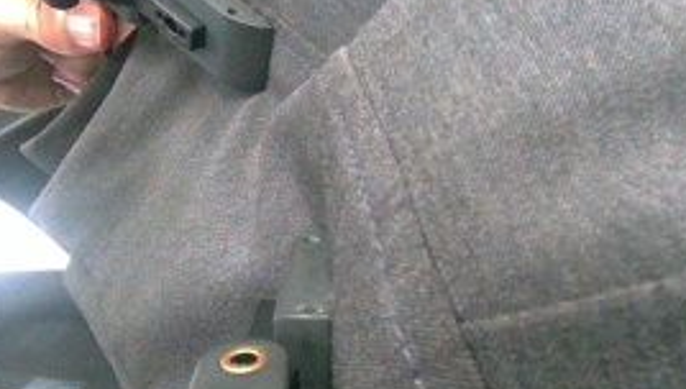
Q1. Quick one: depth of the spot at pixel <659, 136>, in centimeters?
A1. Around 6.5 cm.

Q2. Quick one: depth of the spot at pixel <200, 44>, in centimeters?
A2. Around 16.3 cm.

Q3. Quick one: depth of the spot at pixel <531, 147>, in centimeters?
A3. Around 7.0 cm.

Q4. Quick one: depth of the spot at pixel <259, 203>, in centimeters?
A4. Around 13.2 cm.

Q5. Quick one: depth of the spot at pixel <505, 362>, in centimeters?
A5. Around 6.1 cm.

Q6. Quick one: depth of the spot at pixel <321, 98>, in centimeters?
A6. Around 9.9 cm.

